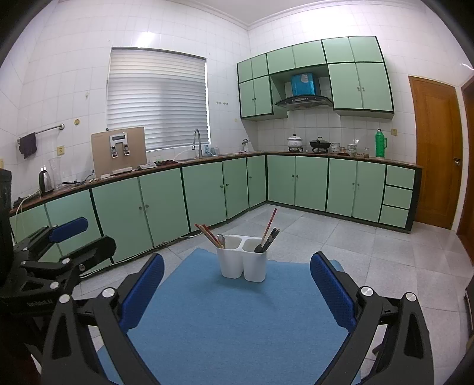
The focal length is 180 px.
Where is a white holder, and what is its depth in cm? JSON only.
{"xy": [237, 258], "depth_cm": 50.4}
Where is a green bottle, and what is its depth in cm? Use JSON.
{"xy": [381, 141], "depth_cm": 147.4}
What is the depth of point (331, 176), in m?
1.99
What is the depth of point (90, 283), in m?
1.03
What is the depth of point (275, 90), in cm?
240.2
